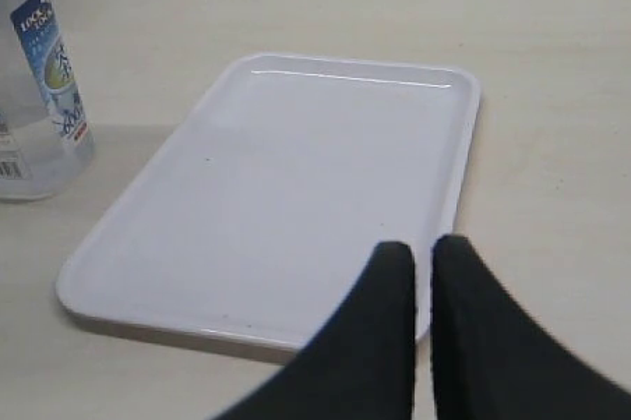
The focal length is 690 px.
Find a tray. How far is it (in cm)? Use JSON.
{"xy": [285, 198], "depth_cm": 41.8}
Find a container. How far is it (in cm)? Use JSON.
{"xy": [13, 60], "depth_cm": 38.3}
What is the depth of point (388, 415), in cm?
6.4
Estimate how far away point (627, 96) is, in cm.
50.1
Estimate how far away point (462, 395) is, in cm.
7.6
